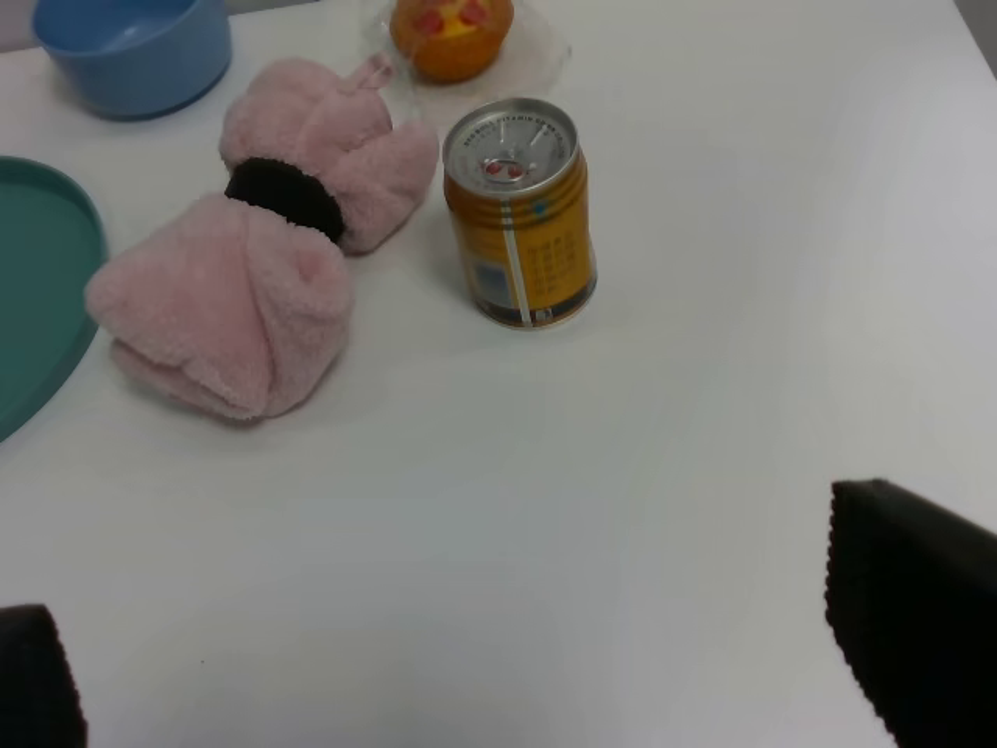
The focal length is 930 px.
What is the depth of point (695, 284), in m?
0.44
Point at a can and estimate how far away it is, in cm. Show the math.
Location: (519, 211)
Opposite edges: (508, 98), (527, 327)
Size in the image = sqrt((527 - 508)**2 + (327 - 98)**2) = 230 px
Actual size ~ 10.0 cm
Depth = focal length * actual size / size in the image = 930 * 10.0 / 230 = 40.4 cm
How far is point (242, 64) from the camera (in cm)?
59.8
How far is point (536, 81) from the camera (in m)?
0.55
